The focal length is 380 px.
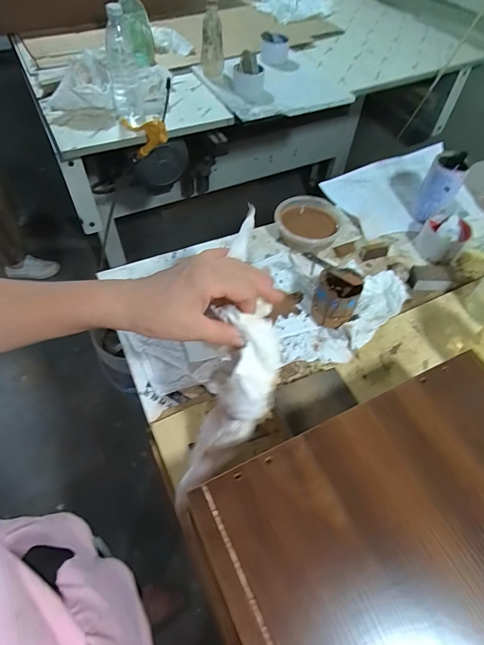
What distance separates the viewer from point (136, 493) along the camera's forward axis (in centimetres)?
125.6

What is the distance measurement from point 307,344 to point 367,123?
1.51 meters

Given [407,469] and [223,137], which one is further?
[223,137]

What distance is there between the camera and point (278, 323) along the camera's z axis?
0.60m

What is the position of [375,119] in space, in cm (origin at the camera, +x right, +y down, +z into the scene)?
(58.3, -88.9, 166.7)

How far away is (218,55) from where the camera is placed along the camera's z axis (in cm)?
106.5

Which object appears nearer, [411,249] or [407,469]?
[407,469]

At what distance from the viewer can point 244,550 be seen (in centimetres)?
31.2

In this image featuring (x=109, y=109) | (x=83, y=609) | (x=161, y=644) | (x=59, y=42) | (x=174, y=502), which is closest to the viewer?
(x=83, y=609)

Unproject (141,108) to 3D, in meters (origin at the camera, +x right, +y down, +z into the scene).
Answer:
(-0.246, -0.523, 0.934)

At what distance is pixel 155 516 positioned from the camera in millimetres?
1218

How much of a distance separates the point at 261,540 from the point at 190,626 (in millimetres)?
1008

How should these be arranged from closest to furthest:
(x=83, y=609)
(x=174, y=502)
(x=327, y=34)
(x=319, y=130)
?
(x=83, y=609) → (x=174, y=502) → (x=327, y=34) → (x=319, y=130)

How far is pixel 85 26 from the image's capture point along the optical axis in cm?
122.2

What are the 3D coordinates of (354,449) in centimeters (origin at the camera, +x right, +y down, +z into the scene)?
(10.7, 12.1, 36.3)

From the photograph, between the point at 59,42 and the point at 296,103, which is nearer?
the point at 296,103

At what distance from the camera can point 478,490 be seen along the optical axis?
14.08 inches

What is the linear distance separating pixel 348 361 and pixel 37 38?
136.0cm

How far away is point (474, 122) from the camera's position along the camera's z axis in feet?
4.52

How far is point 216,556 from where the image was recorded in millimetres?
306

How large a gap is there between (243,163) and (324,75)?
20.90 inches

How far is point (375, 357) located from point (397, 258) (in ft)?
0.81

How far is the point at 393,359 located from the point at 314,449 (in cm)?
26.8
